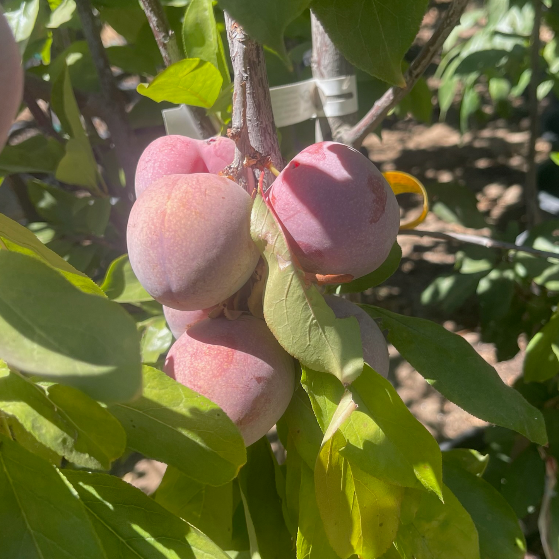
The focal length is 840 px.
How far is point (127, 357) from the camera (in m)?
0.260
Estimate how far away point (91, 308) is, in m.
0.267
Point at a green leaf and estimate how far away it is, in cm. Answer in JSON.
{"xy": [302, 307], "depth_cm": 31.6}
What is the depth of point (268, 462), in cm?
42.1
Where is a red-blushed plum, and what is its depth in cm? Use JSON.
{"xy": [192, 240], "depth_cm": 31.5}
